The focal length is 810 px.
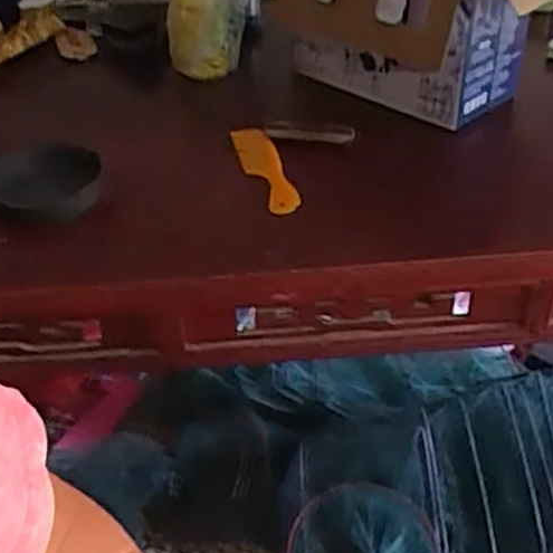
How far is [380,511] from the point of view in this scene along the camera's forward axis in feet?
3.90

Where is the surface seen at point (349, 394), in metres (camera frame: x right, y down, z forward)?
(0.126, 0.207, 1.423)

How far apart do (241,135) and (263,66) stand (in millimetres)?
244

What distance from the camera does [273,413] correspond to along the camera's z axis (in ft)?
4.61

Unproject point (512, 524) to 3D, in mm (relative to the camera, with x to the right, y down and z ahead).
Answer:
(353, 373, 1235)

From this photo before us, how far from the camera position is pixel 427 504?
121.6 cm

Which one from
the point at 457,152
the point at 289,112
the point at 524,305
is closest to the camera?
the point at 524,305

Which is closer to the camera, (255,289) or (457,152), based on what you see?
(255,289)

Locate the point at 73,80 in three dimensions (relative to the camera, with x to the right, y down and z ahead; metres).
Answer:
(-0.306, -0.294, 1.200)

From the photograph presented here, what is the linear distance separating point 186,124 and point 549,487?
30.26 inches

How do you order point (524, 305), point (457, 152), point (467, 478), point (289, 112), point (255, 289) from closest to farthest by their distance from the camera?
point (255, 289), point (524, 305), point (457, 152), point (289, 112), point (467, 478)

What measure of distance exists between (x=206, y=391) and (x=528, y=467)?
1.804 ft

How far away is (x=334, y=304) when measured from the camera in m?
0.86

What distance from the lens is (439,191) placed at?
1.03m

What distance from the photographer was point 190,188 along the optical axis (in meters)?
1.13

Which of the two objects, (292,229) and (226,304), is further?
(292,229)

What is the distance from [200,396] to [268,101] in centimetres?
55.6

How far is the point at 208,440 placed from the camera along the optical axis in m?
1.39

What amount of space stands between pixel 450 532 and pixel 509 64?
0.68 metres

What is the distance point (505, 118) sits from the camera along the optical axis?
1047mm

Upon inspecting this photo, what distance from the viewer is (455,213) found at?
1.03 m

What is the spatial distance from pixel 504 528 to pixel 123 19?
94.5 centimetres
